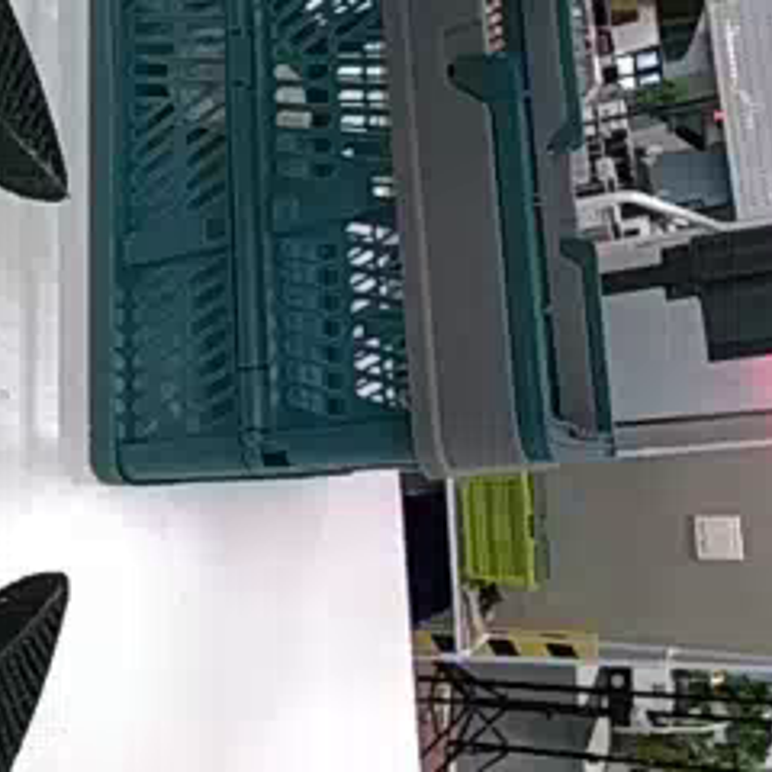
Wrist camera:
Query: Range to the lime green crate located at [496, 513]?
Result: 199.9 centimeters from the camera.
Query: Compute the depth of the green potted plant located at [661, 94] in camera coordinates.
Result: The camera is 776.9 centimeters from the green potted plant located at [661, 94].
